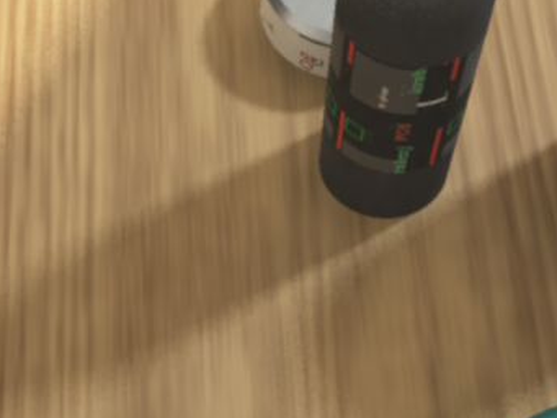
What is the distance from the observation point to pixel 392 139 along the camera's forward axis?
1.795 ft

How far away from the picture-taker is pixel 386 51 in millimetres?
499

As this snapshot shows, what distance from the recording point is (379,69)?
51.0 centimetres

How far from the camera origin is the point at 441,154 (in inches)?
22.46

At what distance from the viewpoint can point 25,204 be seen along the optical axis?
60.2 cm

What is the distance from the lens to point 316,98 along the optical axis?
2.086 ft

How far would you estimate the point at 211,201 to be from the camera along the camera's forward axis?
60.6 cm
